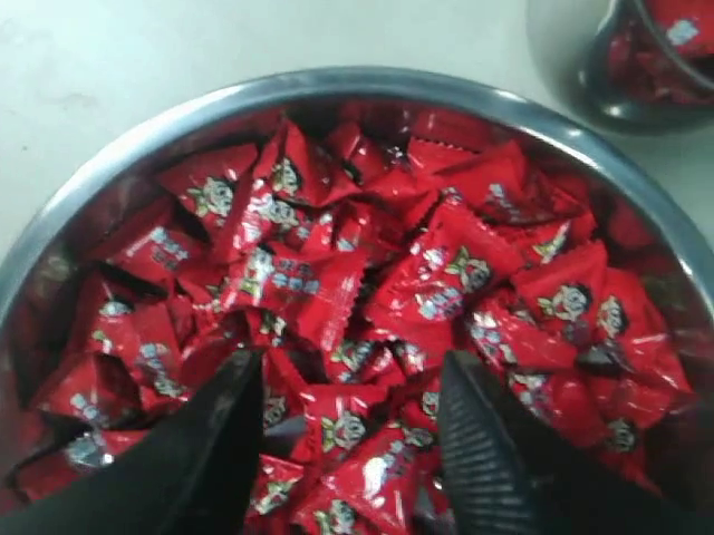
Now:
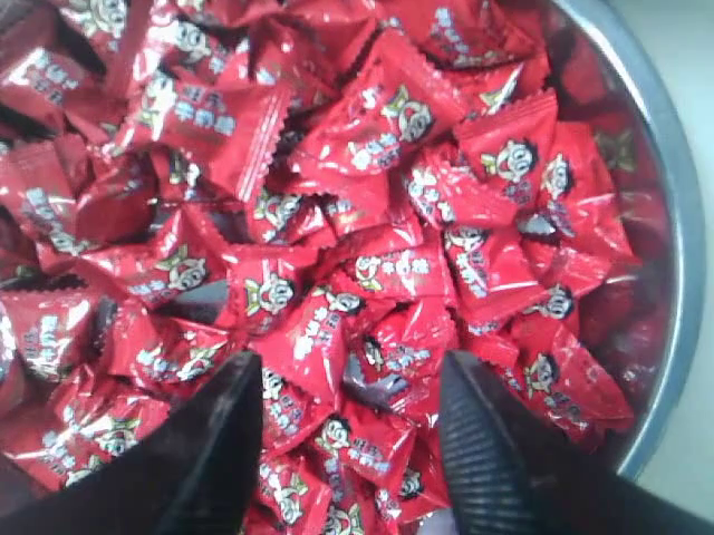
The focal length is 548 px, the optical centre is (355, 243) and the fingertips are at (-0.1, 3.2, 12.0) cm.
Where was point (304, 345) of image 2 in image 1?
[376, 478]
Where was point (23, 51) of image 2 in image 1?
[146, 229]
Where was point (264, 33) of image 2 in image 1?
[345, 212]
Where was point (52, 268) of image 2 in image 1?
[152, 408]
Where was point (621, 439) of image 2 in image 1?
out of view
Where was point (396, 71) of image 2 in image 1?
[457, 234]
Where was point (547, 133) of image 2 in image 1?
[598, 277]
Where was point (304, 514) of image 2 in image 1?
out of view
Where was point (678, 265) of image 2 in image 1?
out of view
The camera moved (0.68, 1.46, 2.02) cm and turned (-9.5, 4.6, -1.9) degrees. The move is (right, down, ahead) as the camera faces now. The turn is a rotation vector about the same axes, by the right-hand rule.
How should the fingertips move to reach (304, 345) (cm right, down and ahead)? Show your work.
Same point in image 1: (376, 478)
Lens distortion: small
Corrected for the turn = (376, 478) rotated by (9.5, -4.6, 1.9) degrees = (326, 377)
Shift in y = 377 − 345 = 32 px
Pixels from centre = 377 − 243 = 134 px
Depth = (focal length × move down − pixels from centre × move ahead) ÷ shift = (548 × 1.46 − 134 × 2.02) ÷ 32 = (800.08 − 270.68) ÷ 32 = 529.4 ÷ 32 = 16.5 cm
Right of the camera = (x − centre x) × depth ÷ focal length = (304 − 355) × 16.5 ÷ 548 = -1.5 cm
Down from the camera = (y − centre y) × depth ÷ focal length = (345 − 243) × 16.5 ÷ 548 = 3.1 cm
Offset = (right, down, depth) − fingertips = (-1.5, 3.1, 16.5) − (-0.1, 3.2, 12.0) = (-1.4, -0.1, 4.5) cm
Is that point where the fingertips would close? no
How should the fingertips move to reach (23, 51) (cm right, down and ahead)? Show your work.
Same point in image 1: (146, 229)
Lens distortion: small
Corrected for the turn = (146, 229) rotated by (9.5, -4.6, 1.9) degrees = (91, 127)
Shift in y = 127 − 51 = 76 px
Pixels from centre = 127 − 243 = -116 px
Depth = (focal length × move down − pixels from centre × move ahead) ÷ shift = (548 × 1.46 − (-116) × 2.02) ÷ 76 = (800.08 − (-234.32)) ÷ 76 = 1034.4 ÷ 76 = 13.6 cm
Right of the camera ≈ -8.1 cm
Down from the camera ≈ -4.7 cm
Offset = (right, down, depth) − fingertips = (-8.1, -4.7, 13.6) − (-0.1, 3.2, 12.0) = (-8.0, -7.9, 1.6) cm
Is that point where the fingertips would close? no
